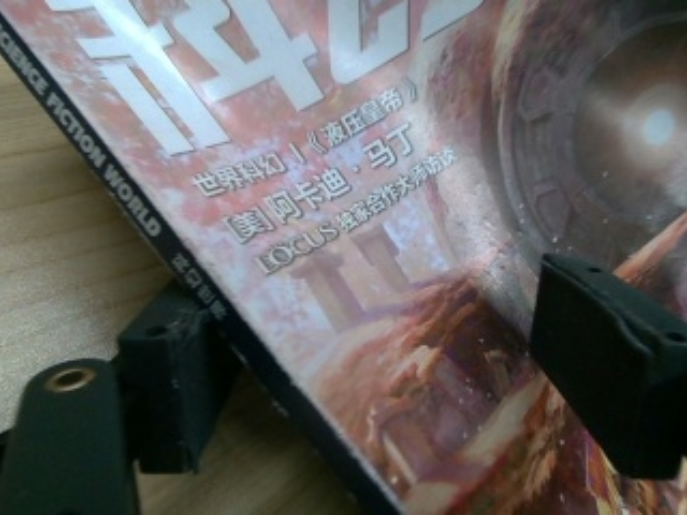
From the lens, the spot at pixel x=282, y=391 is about 3 inches away.
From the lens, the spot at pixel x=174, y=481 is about 3 inches away.
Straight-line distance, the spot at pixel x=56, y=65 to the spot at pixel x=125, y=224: 2 inches.
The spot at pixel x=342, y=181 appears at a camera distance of 4 inches.
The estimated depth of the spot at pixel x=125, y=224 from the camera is 4 inches.
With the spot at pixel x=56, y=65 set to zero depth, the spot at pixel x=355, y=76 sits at 1 inch.
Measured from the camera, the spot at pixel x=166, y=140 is 3 inches away.
